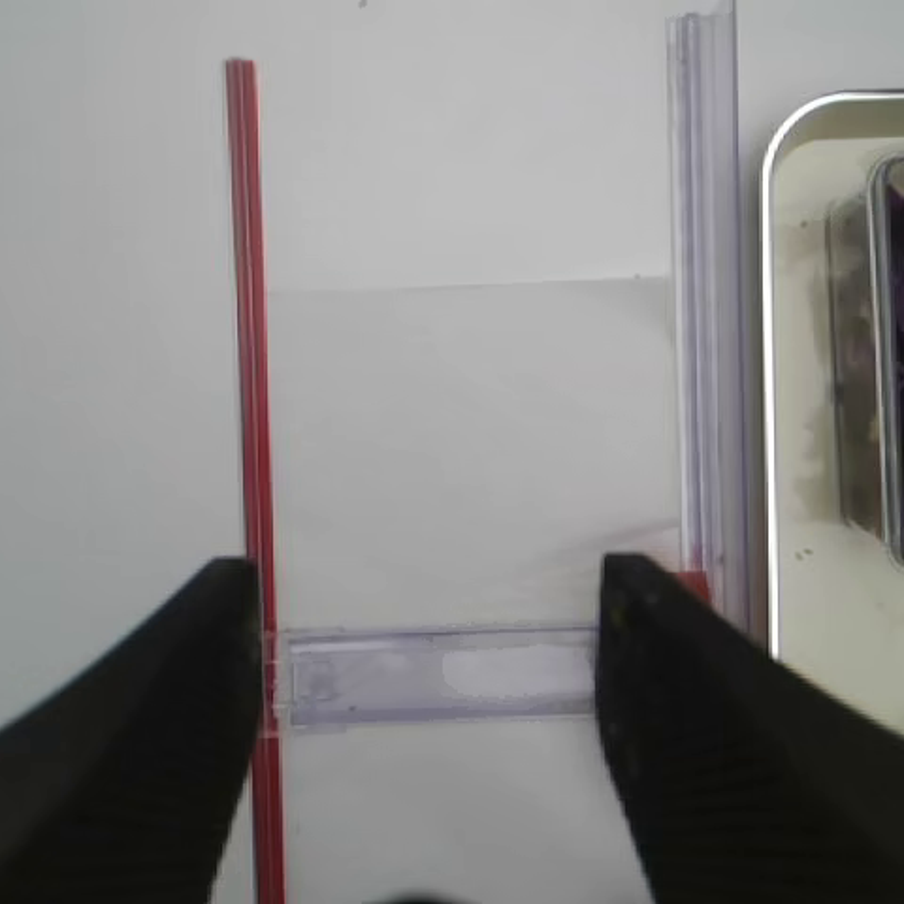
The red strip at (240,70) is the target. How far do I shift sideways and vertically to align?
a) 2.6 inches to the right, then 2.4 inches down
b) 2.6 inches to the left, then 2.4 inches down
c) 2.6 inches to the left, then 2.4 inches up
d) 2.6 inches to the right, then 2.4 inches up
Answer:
c) 2.6 inches to the left, then 2.4 inches up
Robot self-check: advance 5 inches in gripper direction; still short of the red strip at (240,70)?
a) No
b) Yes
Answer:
b) Yes
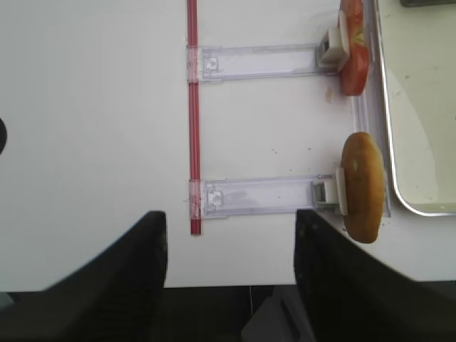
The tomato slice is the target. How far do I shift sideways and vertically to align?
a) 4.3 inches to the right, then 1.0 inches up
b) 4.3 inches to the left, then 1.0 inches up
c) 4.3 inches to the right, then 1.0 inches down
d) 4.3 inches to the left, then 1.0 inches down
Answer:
a) 4.3 inches to the right, then 1.0 inches up
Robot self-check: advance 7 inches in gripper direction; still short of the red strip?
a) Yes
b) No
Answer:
a) Yes
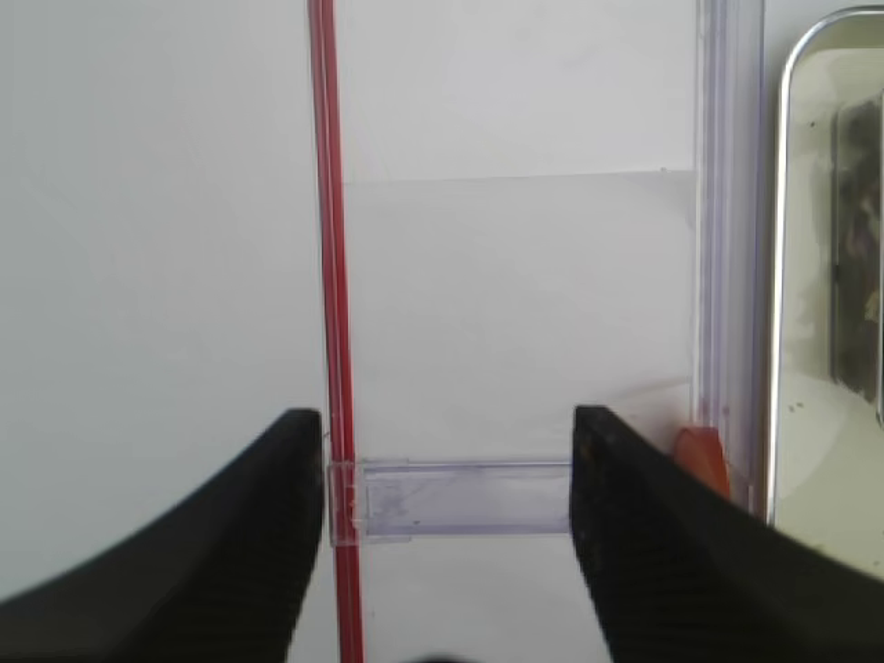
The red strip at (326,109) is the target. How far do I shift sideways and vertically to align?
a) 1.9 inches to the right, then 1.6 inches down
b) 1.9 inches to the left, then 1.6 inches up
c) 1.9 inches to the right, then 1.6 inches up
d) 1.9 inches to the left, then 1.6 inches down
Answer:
b) 1.9 inches to the left, then 1.6 inches up
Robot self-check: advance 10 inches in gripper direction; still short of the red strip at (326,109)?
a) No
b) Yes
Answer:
a) No
